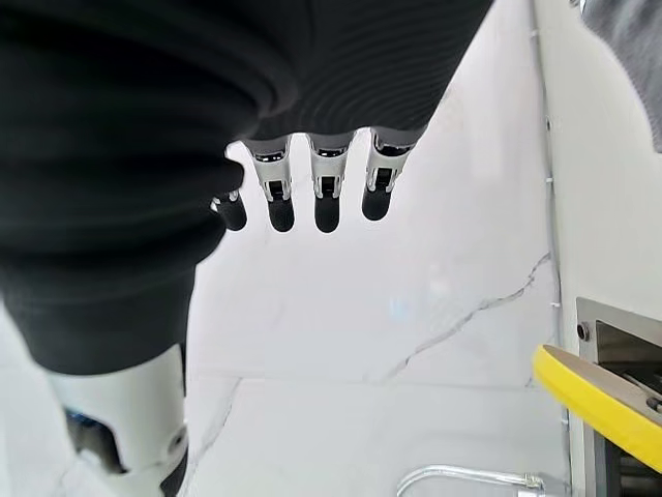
What is the true 3D distance from the point at [397, 61] to the point at [104, 413]?
Options: 9.7cm | 5.3cm
=> 9.7cm
What is the true 3D distance from the point at [527, 304] to the point at [364, 255]?
Options: 17.1cm | 47.9cm | 10.2cm | 28.6cm
=> 28.6cm
What is the true 3D distance from the point at [384, 416] to the point at [568, 299]?
Options: 52.8cm | 24.8cm | 36.2cm | 17.0cm
=> 36.2cm
What distance is the point at [384, 416] from the camera at?
Options: 14.5cm | 58.3cm | 7.3cm | 29.1cm
=> 58.3cm
Estimate the camera's range to the point at [104, 413].
Options: 5.8cm | 2.3cm | 9.1cm | 3.7cm
=> 5.8cm
Let me know the depth of the point at [568, 299].
Options: 74.8cm | 26.3cm | 52.8cm | 37.3cm
=> 52.8cm
Give me the depth of the point at [527, 304].
Options: 55.7cm | 26.6cm | 116.6cm
=> 55.7cm
